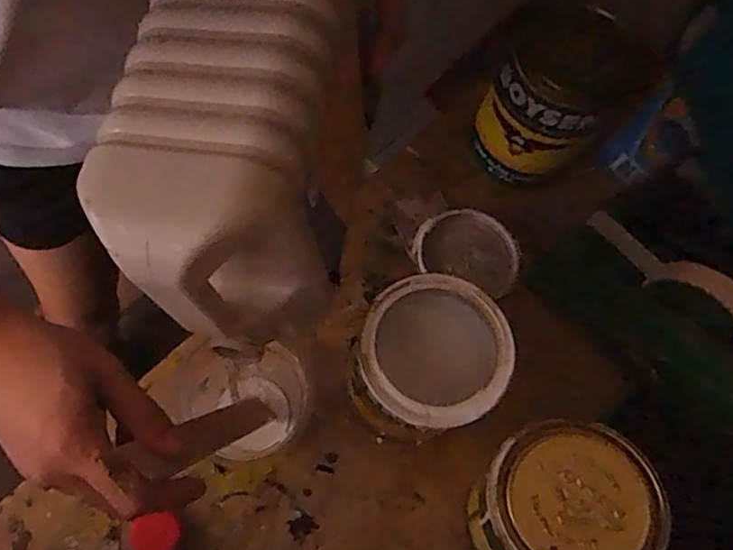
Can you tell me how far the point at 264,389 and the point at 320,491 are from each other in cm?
9.5

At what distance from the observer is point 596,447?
0.41 m

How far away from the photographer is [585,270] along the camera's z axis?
1.708 ft

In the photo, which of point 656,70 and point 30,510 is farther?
point 656,70

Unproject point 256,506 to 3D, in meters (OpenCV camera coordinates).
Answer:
(-0.089, 0.188, 0.495)

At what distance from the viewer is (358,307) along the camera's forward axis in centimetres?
55.5

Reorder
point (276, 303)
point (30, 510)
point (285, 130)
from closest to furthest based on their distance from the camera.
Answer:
1. point (285, 130)
2. point (276, 303)
3. point (30, 510)

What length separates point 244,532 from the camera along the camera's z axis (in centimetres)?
48.7

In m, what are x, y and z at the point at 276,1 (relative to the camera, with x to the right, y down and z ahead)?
(-0.044, -0.132, 0.300)

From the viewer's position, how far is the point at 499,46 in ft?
1.98

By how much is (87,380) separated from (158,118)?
5.42 inches

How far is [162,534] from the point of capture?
0.47 meters

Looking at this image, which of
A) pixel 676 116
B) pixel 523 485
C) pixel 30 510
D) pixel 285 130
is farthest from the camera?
pixel 676 116

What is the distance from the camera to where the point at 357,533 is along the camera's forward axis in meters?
0.50

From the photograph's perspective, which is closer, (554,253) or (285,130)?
(285,130)

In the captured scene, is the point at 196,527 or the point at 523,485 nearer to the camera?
the point at 523,485

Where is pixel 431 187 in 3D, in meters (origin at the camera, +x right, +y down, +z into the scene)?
(0.061, -0.084, 0.605)

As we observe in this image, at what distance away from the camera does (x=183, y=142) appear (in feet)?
0.89

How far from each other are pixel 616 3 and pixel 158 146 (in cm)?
42.8

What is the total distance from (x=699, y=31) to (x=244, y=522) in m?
0.52

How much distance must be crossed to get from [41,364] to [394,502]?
31.4cm

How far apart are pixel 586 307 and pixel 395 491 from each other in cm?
21.9

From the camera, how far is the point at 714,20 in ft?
1.63
